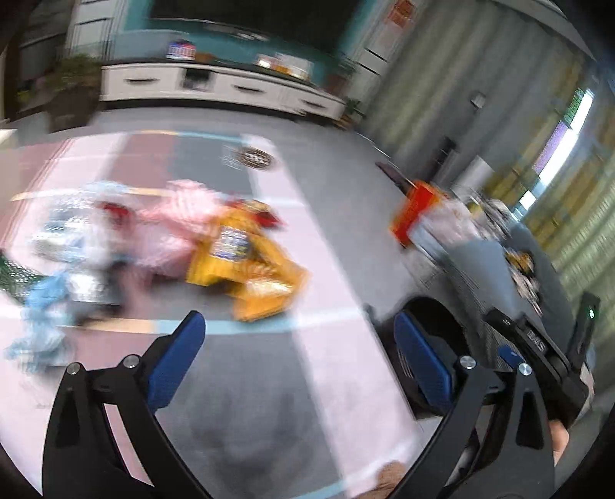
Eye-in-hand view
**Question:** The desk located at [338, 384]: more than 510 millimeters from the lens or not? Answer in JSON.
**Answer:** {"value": false}

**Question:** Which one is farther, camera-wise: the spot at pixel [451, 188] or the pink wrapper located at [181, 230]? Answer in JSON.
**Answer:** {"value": "spot at pixel [451, 188]"}

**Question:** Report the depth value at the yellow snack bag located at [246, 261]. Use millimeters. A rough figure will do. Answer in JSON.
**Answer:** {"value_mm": 242}

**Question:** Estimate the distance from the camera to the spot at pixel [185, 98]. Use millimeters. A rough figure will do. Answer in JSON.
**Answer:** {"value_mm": 1380}

